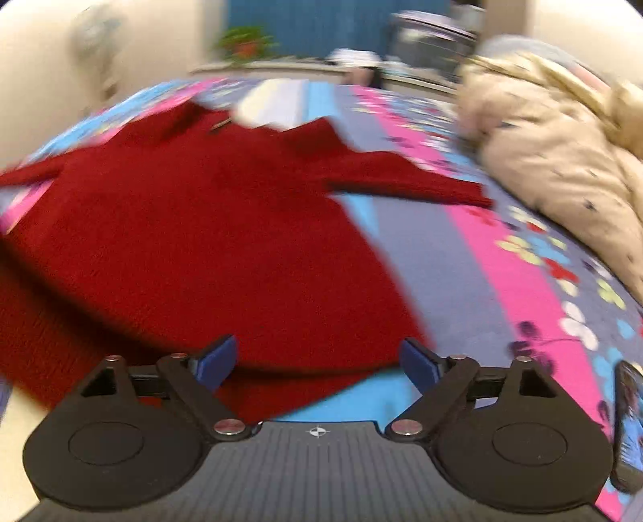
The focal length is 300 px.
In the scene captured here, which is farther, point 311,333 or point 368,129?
point 368,129

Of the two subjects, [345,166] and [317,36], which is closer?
[345,166]

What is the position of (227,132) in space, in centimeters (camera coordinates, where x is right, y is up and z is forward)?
(-13.3, 20.0, 39.6)

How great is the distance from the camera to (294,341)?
0.203m

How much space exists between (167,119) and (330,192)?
0.373 m

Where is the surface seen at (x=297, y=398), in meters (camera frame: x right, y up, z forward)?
(-0.013, -0.083, 0.180)

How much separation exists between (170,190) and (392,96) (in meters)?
1.221

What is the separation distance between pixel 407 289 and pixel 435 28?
2.085 m

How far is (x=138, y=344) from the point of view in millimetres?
161

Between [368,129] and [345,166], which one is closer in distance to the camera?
[345,166]

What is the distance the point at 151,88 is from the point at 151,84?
0.773 metres

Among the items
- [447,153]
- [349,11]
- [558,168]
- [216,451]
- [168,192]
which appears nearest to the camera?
[216,451]

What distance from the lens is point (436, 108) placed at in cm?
115.5

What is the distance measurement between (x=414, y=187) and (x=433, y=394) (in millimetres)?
388

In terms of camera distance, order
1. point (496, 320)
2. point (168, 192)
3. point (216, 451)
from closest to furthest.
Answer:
point (216, 451)
point (496, 320)
point (168, 192)

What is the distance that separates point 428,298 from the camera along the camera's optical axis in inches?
10.37

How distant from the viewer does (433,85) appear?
5.453 ft

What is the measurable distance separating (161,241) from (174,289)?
6.0cm

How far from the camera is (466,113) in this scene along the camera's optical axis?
59.3 cm

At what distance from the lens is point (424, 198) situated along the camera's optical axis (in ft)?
1.368

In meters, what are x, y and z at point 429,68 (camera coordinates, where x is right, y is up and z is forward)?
(0.770, 1.380, 1.638)

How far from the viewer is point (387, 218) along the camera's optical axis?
36.2 cm

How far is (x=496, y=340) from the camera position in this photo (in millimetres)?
232
